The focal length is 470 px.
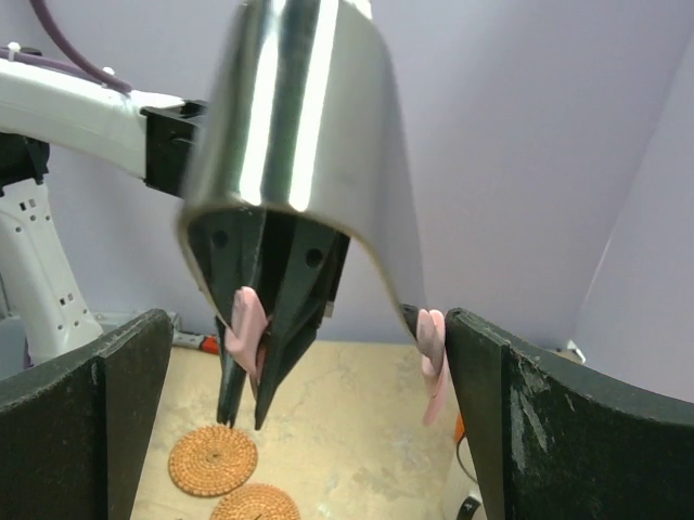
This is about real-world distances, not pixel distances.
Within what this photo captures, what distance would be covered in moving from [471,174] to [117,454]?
0.726 meters

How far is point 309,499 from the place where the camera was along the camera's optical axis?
0.541m

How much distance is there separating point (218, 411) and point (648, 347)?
0.736 meters

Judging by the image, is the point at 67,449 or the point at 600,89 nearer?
the point at 67,449

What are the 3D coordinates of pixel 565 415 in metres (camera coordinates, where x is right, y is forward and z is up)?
(0.038, 0.085, -0.027)

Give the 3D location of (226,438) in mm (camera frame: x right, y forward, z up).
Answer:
(-158, 598, -232)

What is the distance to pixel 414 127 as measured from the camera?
0.721 m

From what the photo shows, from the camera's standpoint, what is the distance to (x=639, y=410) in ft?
0.234

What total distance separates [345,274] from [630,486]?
29.47 inches

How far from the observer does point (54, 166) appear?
0.698m

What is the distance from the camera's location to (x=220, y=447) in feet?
1.919

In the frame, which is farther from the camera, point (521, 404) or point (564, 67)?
point (564, 67)

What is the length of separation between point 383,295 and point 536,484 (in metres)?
0.747

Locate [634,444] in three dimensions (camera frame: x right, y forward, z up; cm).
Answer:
(4.1, 6.9, -2.6)

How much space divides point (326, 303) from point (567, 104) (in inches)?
24.55

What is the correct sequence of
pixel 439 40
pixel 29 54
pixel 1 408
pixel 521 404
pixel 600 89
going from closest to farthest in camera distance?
pixel 1 408 → pixel 521 404 → pixel 29 54 → pixel 439 40 → pixel 600 89

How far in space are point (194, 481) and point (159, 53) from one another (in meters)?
0.572

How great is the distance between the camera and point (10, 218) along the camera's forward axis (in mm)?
414

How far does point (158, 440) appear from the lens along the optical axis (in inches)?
23.09

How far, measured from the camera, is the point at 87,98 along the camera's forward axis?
33.5 cm

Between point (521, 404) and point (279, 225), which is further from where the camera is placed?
point (279, 225)

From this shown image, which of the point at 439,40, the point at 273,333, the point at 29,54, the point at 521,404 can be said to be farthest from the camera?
the point at 439,40

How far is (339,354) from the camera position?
79.2 cm
